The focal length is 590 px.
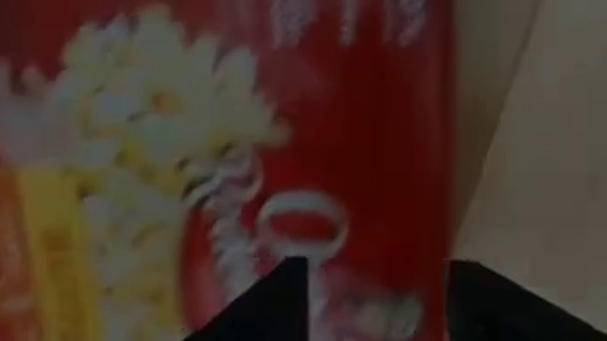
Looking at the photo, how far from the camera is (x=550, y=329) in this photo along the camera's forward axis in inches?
2.86

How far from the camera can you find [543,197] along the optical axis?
11.5cm

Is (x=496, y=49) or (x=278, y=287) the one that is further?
(x=496, y=49)

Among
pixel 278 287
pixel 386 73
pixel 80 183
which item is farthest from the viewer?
pixel 80 183

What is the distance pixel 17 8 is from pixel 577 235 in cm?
12.4

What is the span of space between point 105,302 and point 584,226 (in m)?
0.106

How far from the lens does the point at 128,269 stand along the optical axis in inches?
5.16

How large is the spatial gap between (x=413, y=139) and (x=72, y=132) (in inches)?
2.84

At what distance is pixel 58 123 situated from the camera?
0.418 feet

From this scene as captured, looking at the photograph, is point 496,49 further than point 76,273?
No

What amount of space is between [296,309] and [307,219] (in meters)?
0.033

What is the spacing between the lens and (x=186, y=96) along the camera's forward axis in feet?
0.390

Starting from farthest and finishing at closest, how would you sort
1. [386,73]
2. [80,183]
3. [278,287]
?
[80,183] → [386,73] → [278,287]

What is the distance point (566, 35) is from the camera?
0.108m

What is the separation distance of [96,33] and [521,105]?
0.284 ft

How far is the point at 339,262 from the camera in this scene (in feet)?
0.388

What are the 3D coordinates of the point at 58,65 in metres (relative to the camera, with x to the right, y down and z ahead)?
(-0.051, -0.022, 0.125)

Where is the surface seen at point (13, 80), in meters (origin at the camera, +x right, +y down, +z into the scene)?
(-0.062, -0.019, 0.128)

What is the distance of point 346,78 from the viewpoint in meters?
0.110

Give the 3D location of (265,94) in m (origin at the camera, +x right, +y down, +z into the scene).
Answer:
(-0.007, -0.015, 0.115)

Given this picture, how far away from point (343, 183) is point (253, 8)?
3.8cm

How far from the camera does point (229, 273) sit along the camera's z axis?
0.410 ft

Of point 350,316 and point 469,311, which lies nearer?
point 469,311
